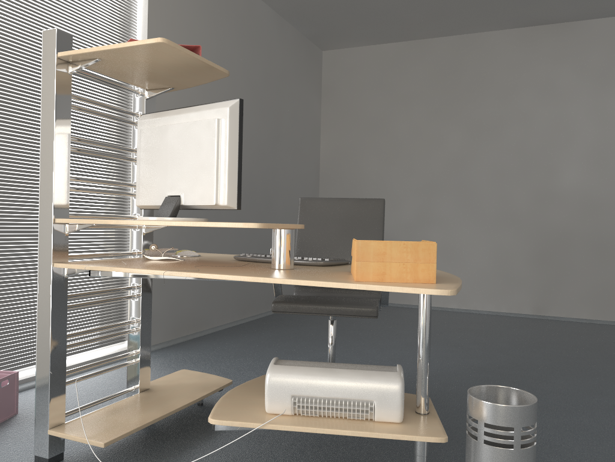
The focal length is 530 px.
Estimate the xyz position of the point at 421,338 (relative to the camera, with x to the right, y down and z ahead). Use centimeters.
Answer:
(37, 35, 173)

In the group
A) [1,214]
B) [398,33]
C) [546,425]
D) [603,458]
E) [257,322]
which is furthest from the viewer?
[398,33]

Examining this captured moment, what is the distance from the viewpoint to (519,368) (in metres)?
3.43

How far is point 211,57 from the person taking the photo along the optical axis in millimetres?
4265

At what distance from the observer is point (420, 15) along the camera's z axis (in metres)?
5.28

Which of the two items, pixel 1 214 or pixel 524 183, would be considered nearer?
pixel 1 214

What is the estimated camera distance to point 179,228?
3.95 metres

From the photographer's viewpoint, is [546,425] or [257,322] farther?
[257,322]

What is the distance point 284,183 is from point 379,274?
412 centimetres

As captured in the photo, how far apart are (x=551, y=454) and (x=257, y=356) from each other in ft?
6.45

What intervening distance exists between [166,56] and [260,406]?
4.05ft

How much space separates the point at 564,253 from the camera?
5.36 meters

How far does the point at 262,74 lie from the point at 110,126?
204 centimetres

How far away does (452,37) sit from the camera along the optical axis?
19.0 ft

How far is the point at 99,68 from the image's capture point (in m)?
2.00

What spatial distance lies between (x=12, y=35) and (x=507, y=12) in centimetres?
436

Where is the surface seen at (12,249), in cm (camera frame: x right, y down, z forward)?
(-154, 10, 278)

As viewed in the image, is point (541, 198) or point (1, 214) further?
point (541, 198)

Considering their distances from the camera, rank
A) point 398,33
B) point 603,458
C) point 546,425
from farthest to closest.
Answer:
point 398,33
point 546,425
point 603,458

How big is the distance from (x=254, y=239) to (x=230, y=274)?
11.1 ft

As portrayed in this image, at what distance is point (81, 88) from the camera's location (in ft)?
10.4

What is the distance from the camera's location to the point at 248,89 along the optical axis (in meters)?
4.82

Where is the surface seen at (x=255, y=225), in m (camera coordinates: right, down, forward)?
(-0.15, -0.01, 1.56)
